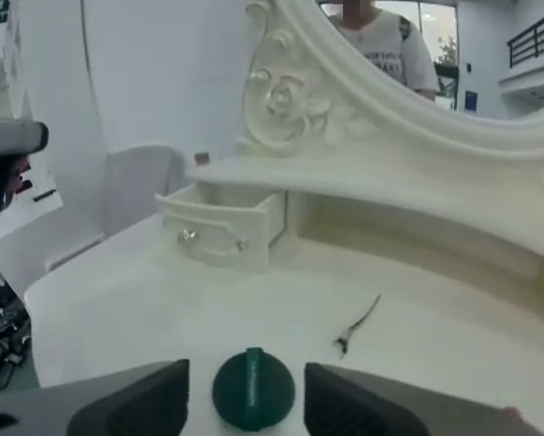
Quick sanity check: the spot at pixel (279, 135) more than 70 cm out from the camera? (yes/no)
No
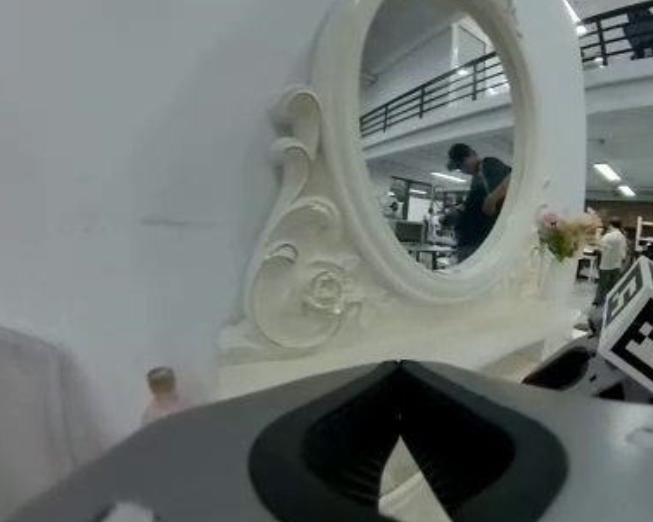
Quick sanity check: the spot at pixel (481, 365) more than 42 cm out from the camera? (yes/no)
No
